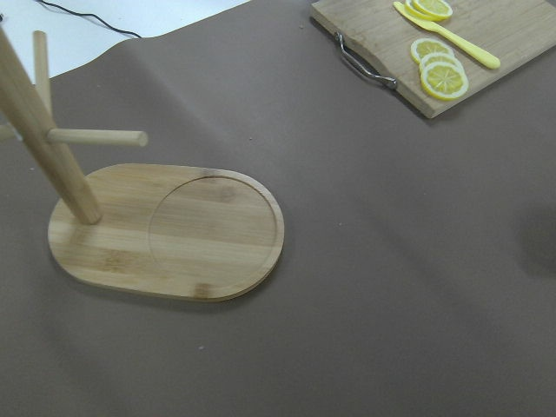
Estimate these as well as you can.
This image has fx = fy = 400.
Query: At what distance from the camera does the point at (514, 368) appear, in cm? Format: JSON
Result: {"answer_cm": 35}
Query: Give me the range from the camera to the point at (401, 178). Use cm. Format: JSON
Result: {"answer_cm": 44}
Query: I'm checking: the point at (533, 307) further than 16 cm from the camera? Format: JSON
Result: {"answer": true}
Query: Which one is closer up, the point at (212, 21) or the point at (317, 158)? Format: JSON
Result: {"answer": "point at (317, 158)"}
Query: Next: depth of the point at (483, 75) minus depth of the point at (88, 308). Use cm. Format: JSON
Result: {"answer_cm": 17}
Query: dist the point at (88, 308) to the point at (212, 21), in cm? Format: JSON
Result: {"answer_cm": 41}
